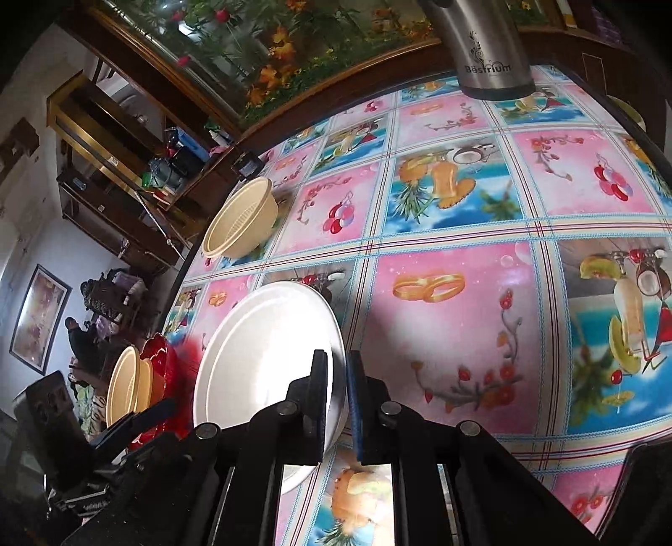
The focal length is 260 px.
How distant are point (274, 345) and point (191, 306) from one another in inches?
11.07

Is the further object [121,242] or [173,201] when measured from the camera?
[121,242]

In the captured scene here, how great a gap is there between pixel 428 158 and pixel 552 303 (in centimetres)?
20.1

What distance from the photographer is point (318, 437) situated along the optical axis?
0.072 m

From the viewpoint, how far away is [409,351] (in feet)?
0.535

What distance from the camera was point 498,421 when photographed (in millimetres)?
109

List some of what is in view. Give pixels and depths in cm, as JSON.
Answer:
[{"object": "white plate", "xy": [269, 370], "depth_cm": 19.8}, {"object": "table", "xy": [462, 261], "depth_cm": 17.0}]

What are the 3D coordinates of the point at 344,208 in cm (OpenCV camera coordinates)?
(1.4, -9.1, 27.8)

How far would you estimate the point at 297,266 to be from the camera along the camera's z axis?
0.274 m

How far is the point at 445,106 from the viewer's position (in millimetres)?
278

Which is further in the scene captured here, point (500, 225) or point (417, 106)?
point (417, 106)

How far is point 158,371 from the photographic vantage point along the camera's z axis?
28.8 centimetres

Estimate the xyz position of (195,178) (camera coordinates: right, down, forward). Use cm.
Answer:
(-91.3, -74.8, 144.2)

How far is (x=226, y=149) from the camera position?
1317 millimetres

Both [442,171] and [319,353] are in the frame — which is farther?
[442,171]

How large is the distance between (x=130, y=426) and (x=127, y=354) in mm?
183

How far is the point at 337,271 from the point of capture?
23.6cm

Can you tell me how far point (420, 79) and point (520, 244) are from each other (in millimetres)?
453
